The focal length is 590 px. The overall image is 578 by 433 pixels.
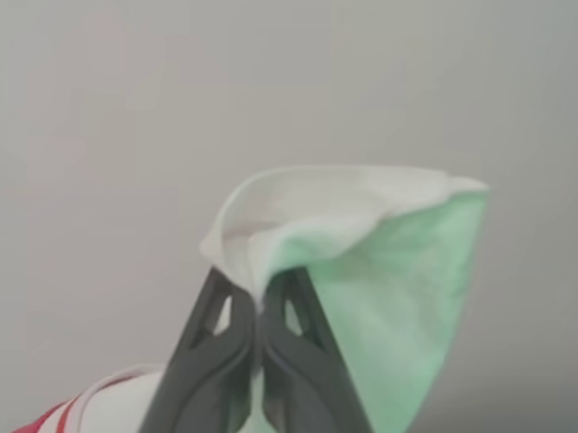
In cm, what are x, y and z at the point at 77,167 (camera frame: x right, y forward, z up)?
(-17.7, 48.3, 4.0)

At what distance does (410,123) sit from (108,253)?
0.287m

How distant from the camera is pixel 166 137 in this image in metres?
0.465

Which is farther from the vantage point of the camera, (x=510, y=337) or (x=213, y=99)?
(x=510, y=337)

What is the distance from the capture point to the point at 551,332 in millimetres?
573

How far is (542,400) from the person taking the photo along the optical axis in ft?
2.037

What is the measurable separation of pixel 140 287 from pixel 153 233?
2.54 inches

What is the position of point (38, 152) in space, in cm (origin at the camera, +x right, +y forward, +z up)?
(-20.8, 47.7, 5.3)

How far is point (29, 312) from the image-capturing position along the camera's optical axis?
22.61 inches

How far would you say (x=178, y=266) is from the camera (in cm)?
53.5

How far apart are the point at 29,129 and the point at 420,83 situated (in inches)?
12.33

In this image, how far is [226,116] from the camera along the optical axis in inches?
17.89

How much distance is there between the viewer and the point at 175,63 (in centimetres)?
43.4

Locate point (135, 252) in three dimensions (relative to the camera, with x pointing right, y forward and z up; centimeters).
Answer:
(-13.7, 52.8, -3.2)

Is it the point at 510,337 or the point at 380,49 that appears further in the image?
the point at 510,337

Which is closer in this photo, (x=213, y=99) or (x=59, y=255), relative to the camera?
(x=213, y=99)

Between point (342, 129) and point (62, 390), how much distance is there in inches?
16.41

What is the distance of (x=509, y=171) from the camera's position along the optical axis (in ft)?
1.568

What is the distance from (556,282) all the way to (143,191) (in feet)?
1.211

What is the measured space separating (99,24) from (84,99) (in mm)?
62

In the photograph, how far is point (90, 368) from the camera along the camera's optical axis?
2.005 feet
